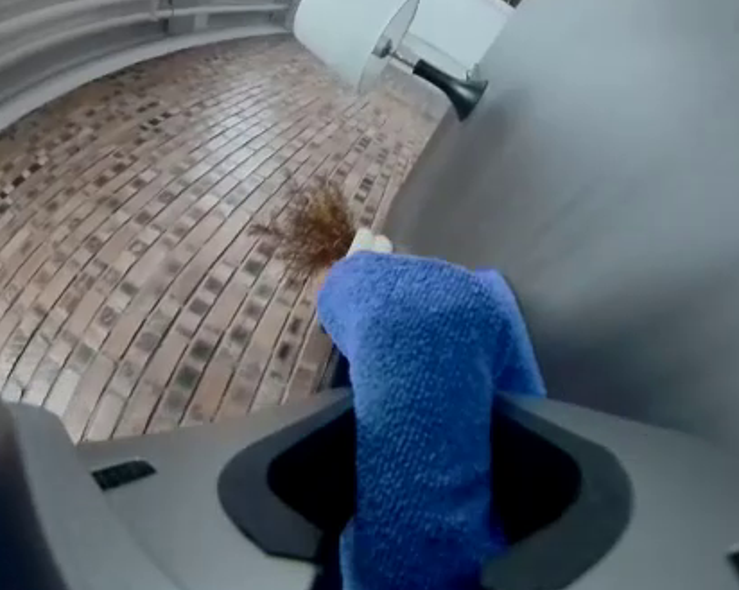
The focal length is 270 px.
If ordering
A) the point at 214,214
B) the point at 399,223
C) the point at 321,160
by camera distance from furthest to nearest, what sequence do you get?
the point at 321,160, the point at 214,214, the point at 399,223

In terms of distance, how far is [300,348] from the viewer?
70.3 centimetres

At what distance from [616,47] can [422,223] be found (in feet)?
1.124

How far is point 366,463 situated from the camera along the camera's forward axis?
9.0 centimetres

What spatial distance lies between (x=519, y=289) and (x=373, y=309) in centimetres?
9.5

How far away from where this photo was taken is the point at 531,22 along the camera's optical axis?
0.880ft

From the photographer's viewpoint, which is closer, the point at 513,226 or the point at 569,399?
the point at 569,399

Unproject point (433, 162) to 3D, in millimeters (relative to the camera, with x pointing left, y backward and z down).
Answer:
(-136, -543, -295)

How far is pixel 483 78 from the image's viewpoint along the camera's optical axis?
0.423 meters

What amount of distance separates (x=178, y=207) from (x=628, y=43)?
1022 mm

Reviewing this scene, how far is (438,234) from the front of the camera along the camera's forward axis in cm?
32.1

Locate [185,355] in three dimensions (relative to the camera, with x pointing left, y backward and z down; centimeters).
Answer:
(42.7, -58.8, 14.8)

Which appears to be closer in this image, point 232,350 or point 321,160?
point 232,350

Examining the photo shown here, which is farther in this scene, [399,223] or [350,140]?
[350,140]

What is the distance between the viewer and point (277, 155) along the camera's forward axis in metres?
1.028

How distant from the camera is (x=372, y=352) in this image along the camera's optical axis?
0.094m

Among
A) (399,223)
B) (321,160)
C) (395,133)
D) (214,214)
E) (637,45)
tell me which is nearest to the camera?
(637,45)

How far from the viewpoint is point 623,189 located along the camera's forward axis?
0.276ft

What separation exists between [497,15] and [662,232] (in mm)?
3529

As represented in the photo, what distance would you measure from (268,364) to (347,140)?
1.152 metres

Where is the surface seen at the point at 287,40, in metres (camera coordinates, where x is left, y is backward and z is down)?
(0.874, -1.869, -2.298)

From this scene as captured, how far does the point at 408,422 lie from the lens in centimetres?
8.6
